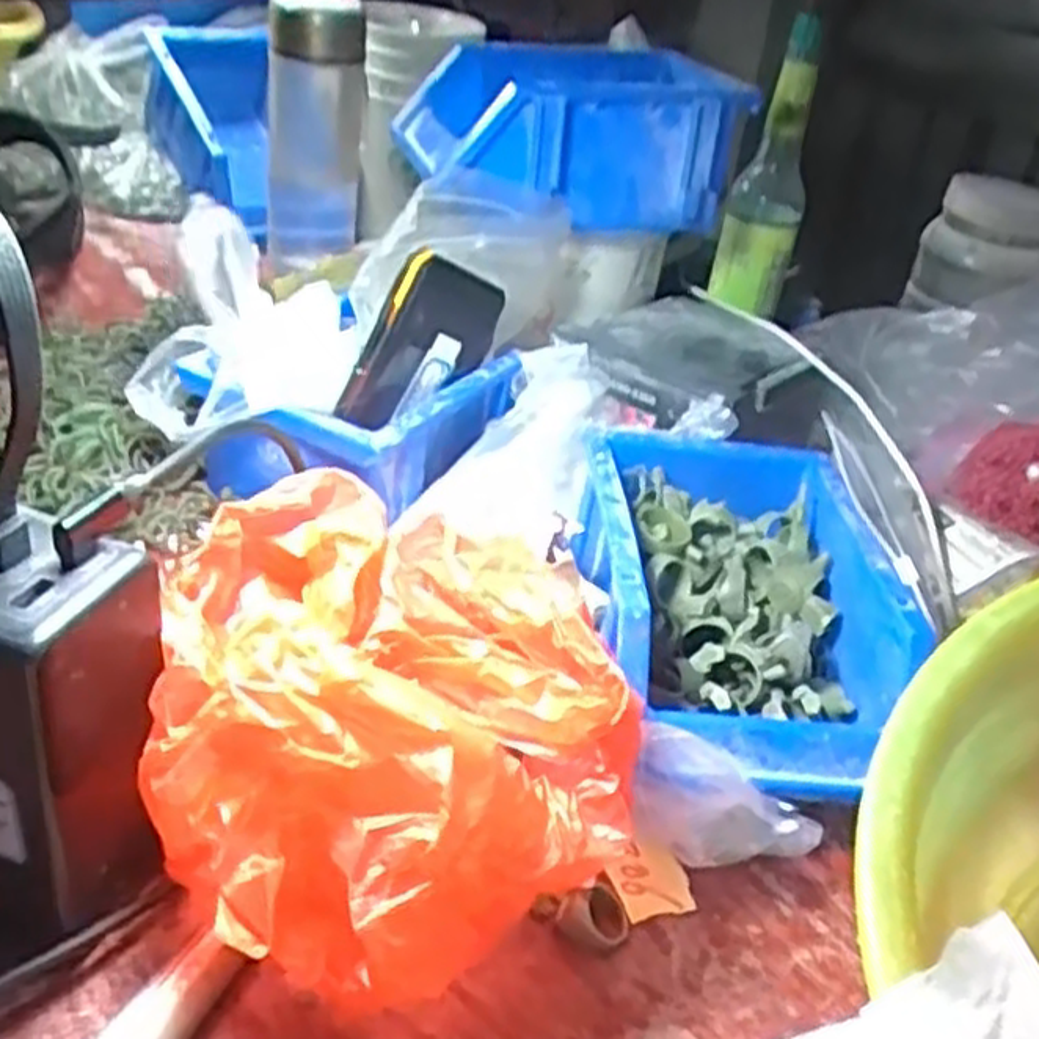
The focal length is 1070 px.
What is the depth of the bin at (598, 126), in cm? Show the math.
Endpoints: (391, 124), (734, 145)
Actual size ≈ 20.7 cm
Size in the image = √((734 - 391)² + (145 - 124)²) = 344 px
Distance = focal length × actual size / size in the image = 1070 × 20.7 / 344 = 64.4 cm
